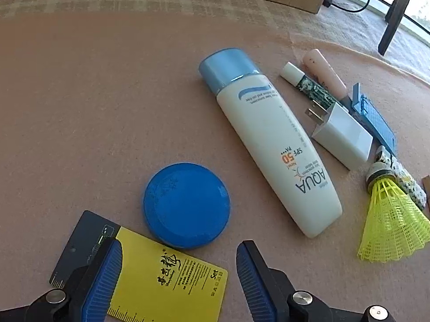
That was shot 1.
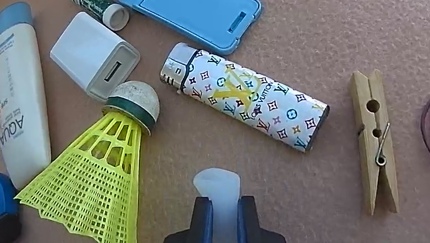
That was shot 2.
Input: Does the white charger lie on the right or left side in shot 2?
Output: left
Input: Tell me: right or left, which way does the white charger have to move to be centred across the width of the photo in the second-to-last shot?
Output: left
